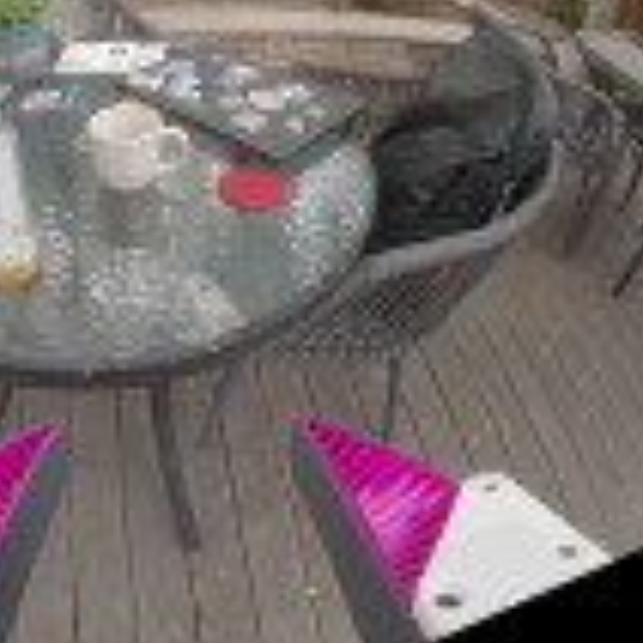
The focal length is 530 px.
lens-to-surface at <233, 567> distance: 42 inches
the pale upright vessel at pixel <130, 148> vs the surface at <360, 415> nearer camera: the pale upright vessel at pixel <130, 148>
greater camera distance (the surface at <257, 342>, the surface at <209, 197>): the surface at <209, 197>
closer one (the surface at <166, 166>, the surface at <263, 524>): the surface at <166, 166>
